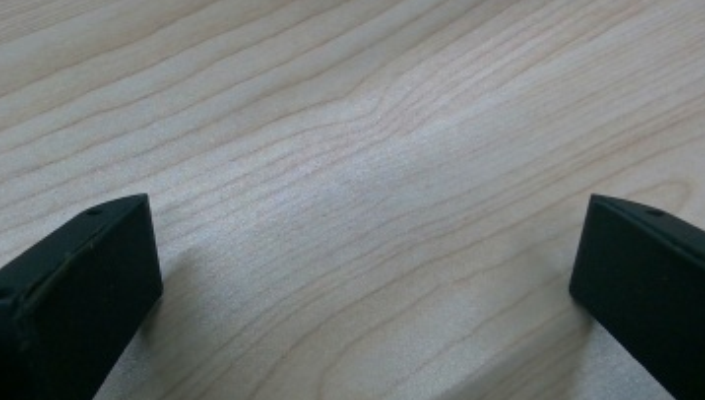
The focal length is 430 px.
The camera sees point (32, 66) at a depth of 12.4 centimetres.
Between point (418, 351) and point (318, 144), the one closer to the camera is point (418, 351).
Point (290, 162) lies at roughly 11.5 centimetres from the camera.
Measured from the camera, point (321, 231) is 10.7 centimetres away.
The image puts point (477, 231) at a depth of 11.0 centimetres.
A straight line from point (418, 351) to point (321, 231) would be 3.6 centimetres long.
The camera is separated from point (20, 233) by 10.1 centimetres.
